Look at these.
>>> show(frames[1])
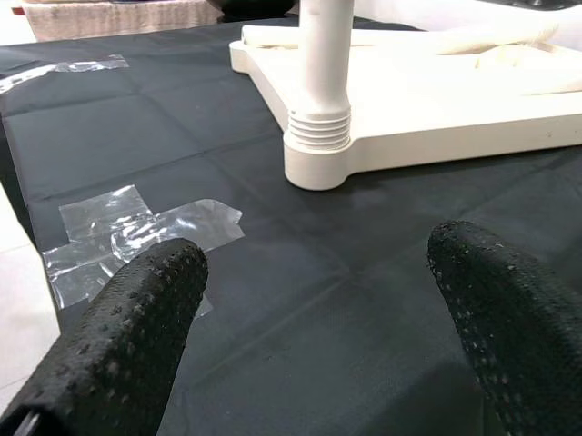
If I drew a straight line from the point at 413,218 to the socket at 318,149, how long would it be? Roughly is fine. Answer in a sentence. They're about 8 cm apart.
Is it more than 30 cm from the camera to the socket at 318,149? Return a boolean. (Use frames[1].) False
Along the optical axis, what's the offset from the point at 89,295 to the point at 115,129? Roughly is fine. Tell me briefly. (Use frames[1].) 16 cm.
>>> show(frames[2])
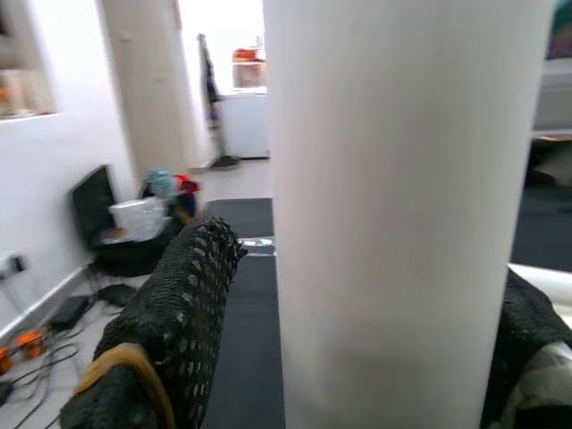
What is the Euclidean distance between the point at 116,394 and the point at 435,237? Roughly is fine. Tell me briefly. Estimated: 6 cm.
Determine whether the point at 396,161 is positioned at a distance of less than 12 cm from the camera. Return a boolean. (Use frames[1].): False
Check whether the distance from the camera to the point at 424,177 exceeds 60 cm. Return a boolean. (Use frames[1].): False
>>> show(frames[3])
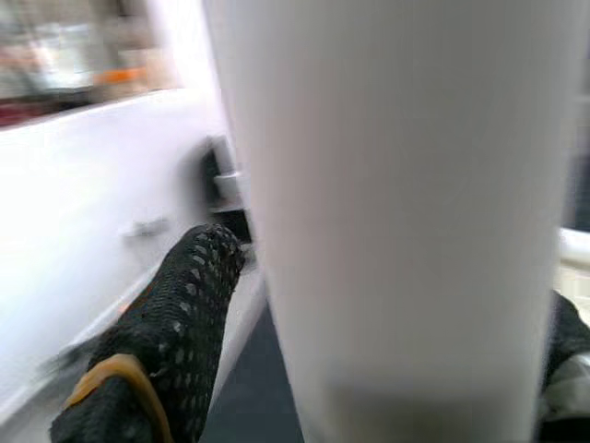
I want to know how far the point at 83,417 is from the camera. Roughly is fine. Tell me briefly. Approximately 7 cm.
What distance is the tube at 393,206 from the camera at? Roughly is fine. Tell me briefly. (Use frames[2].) About 5 cm from the camera.
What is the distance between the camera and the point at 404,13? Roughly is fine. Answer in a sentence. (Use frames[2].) It's 5 cm away.
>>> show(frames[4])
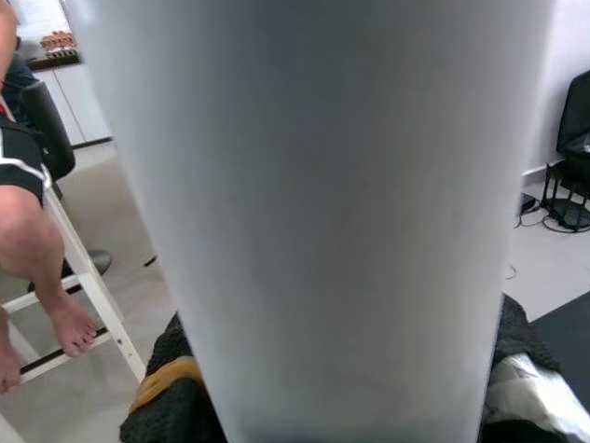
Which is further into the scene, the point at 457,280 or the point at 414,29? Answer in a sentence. The point at 457,280 is further.
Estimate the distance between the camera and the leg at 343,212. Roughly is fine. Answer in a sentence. I'd say 6 cm.
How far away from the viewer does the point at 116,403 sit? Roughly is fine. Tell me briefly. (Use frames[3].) Around 8 cm.
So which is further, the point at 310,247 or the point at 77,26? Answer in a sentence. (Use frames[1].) The point at 77,26 is deeper.
